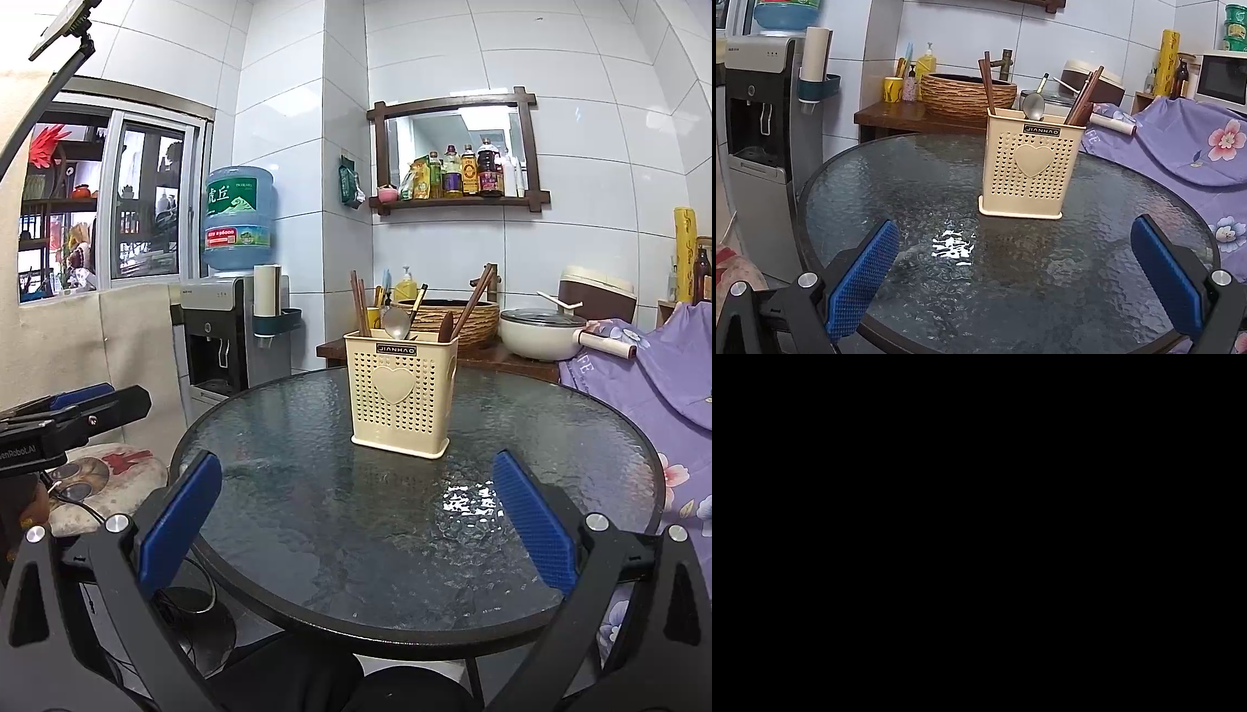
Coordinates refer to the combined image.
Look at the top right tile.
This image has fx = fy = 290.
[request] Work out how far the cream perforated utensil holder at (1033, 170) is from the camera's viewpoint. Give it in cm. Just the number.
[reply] 42.5
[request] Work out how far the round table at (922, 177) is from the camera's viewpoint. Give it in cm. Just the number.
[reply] 53.2
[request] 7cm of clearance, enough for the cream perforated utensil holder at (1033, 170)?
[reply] no
